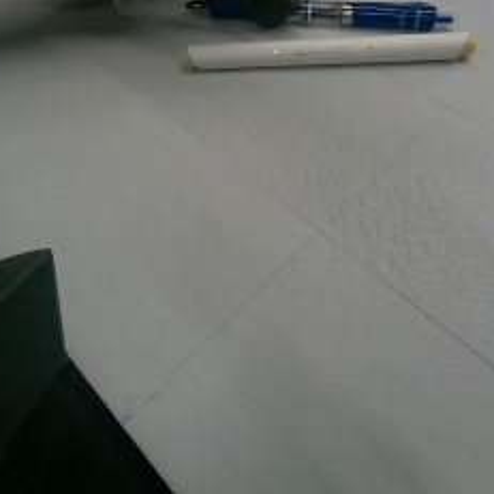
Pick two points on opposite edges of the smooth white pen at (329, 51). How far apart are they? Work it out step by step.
Actual span ≈ 14.4 cm
Endpoints: (189, 58), (475, 45)
Span in the image = √((475 - 189)² + (58 - 45)²) = 286 px
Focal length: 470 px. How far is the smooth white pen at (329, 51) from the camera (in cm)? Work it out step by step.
Distance = focal length · actual span / span in the image = 470 · 14.4 / 286 = 23.7 cm
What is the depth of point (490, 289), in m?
0.177
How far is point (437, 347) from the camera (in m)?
0.169
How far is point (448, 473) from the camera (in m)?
0.150
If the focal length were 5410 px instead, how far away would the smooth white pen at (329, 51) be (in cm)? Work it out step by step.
Distance = focal length · actual span / span in the image = 5410 · 14.4 / 286 = 272.4 cm
